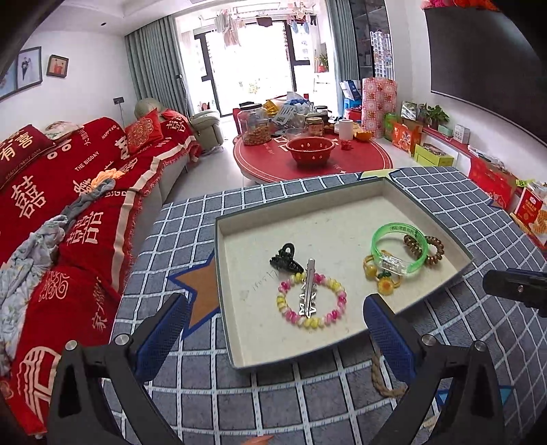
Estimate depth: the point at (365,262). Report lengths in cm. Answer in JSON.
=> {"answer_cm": 22.8}
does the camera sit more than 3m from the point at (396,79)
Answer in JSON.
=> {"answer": false}
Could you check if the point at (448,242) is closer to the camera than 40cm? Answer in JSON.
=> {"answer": true}
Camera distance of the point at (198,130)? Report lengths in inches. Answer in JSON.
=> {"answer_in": 79.2}
